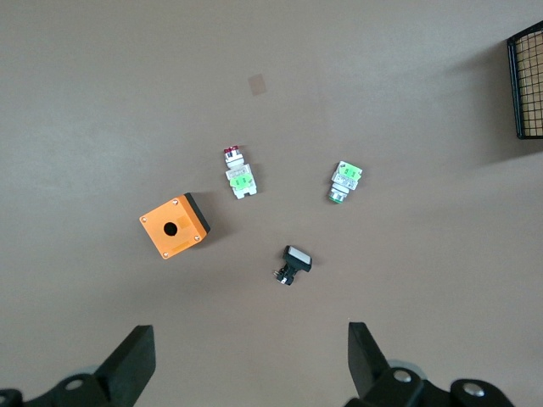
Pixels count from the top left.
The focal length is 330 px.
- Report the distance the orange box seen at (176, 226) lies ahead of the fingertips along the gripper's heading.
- approx. 34.7cm
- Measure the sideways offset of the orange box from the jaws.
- left by 14.3cm
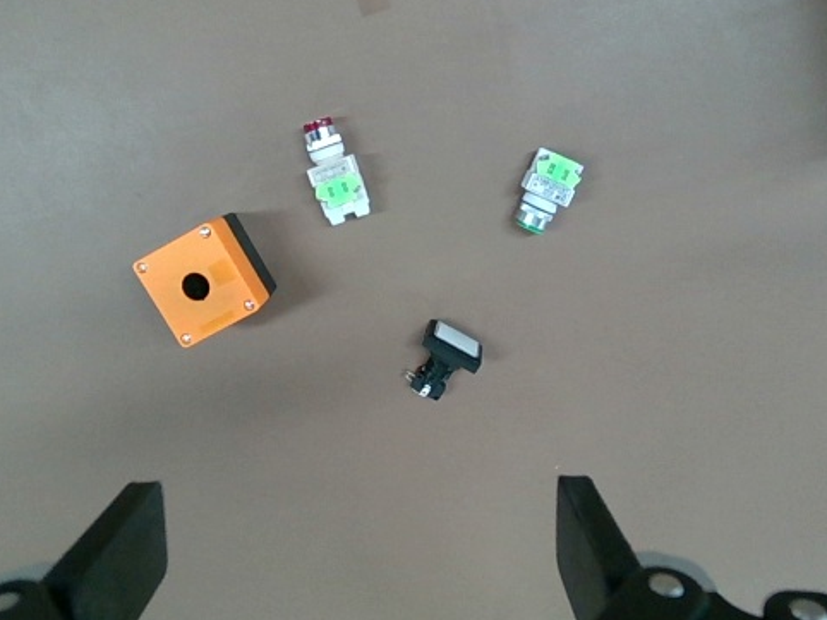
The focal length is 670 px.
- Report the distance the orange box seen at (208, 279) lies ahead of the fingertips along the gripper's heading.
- approx. 33.9cm
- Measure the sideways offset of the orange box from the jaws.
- left by 14.0cm
